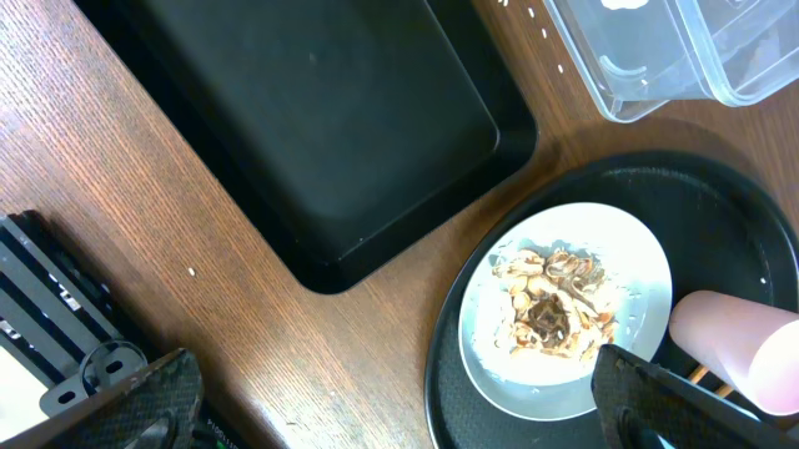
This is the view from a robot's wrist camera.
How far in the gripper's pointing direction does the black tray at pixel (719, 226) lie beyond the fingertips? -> 25.0 cm.
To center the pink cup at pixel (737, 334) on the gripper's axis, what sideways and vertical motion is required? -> Right: 25.4 cm / down: 13.5 cm.
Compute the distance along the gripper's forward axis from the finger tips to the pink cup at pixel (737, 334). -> 16.6 cm.
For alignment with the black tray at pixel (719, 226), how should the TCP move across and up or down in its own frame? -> Right: 28.4 cm / down: 8.5 cm.
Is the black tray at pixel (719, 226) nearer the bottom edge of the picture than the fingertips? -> No.
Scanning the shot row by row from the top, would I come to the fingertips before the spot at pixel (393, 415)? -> Yes.
